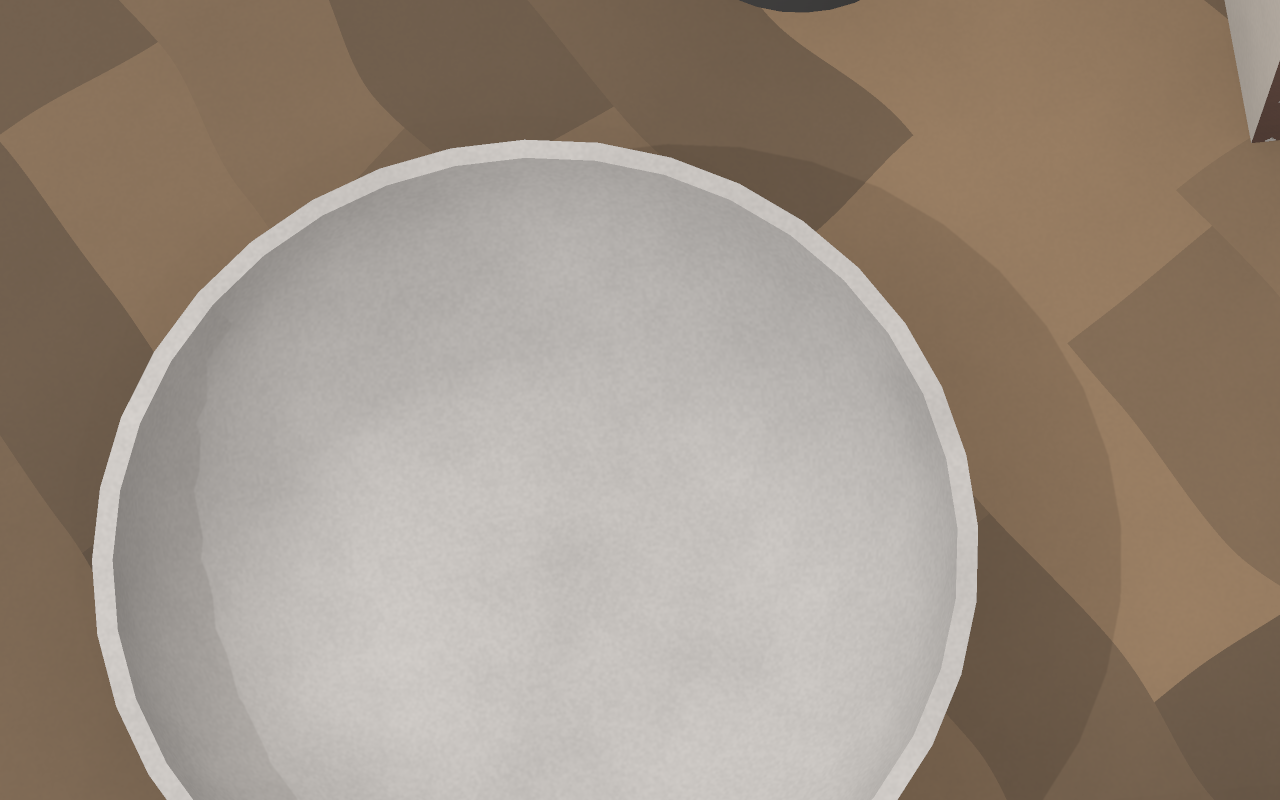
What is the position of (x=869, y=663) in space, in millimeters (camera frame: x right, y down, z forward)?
(34, 39, 534)

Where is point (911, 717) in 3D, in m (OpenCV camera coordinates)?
(0.039, 0.046, 0.518)

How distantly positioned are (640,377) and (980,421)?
0.176 feet

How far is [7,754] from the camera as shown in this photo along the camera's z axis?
21.48 inches

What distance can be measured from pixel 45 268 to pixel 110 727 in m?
0.077

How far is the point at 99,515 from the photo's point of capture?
0.524 m

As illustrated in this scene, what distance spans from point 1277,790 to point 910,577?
65 mm

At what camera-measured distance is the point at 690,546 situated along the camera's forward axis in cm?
55.1

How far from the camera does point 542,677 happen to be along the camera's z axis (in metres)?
0.544

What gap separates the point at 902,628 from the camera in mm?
531

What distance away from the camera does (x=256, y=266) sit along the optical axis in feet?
1.764

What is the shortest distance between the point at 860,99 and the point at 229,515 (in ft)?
0.405

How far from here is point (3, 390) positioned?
56.6 cm

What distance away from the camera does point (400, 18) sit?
0.588 meters
